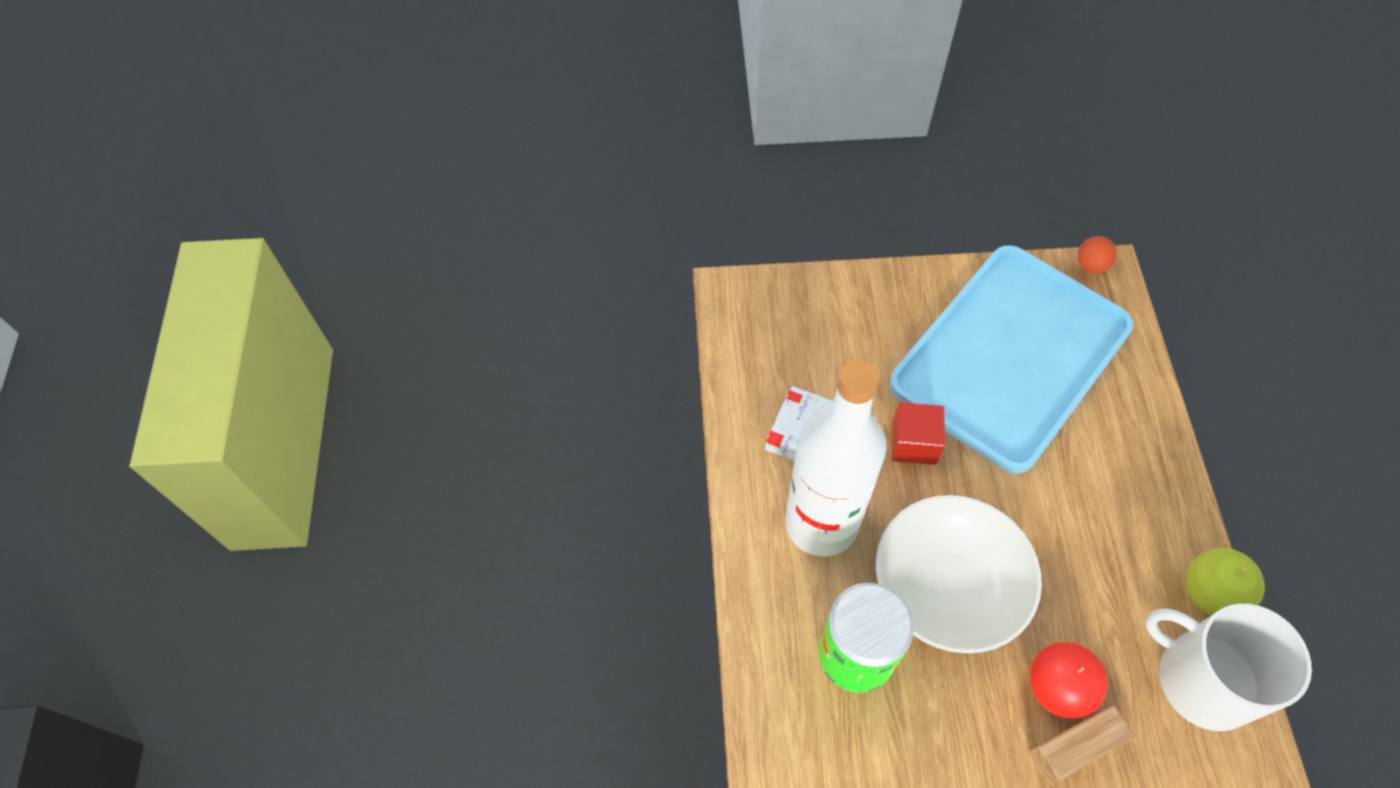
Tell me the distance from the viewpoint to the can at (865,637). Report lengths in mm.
about 883 mm
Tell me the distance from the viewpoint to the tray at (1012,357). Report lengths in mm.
about 1141 mm
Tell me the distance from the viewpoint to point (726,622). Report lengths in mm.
about 1002 mm
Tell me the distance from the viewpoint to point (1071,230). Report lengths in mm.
about 2395 mm
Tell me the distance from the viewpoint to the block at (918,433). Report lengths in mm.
about 1047 mm
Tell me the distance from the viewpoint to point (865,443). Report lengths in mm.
about 850 mm
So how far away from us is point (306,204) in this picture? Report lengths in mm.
about 2454 mm
